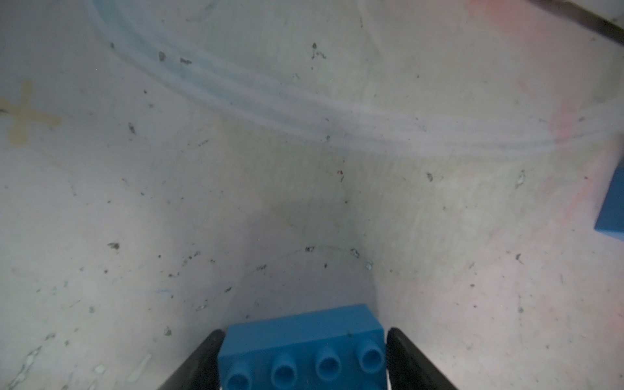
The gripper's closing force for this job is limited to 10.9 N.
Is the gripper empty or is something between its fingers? Something is between its fingers.
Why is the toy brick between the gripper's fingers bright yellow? It isn't yellow; it's blue.
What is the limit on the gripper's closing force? The closing force is limited to 10.9 N.
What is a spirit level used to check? A spirit level is used to check whether a surface is perfectly horizontal or vertical.
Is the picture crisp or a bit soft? A bit soft and blurry.
Compute the distance from the fingertips to the blue brick at (x=304, y=350). 1.4 centimeters.
